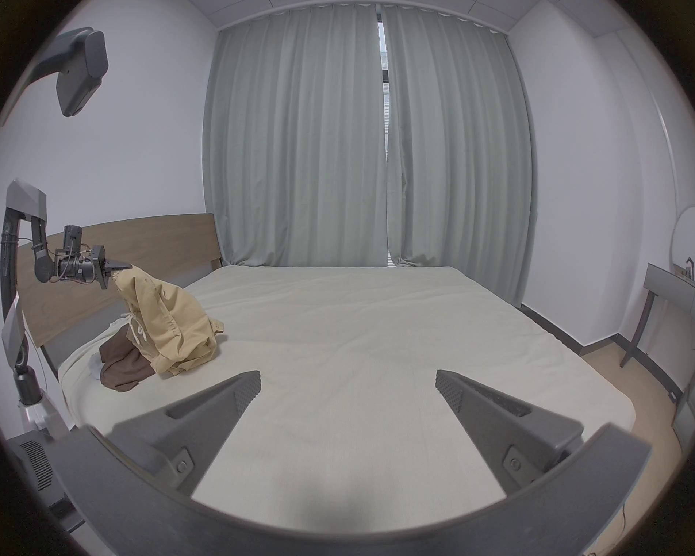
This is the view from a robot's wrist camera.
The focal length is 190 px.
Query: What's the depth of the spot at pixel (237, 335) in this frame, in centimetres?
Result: 58.6cm.
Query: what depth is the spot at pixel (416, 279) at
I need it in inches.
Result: 44.8in.
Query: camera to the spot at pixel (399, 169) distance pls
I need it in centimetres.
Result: 121.2cm.
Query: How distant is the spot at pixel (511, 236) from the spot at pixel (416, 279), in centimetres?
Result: 100.9cm.
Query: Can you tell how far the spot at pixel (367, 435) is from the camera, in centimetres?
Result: 28.5cm.
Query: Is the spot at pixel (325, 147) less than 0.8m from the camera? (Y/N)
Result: N.
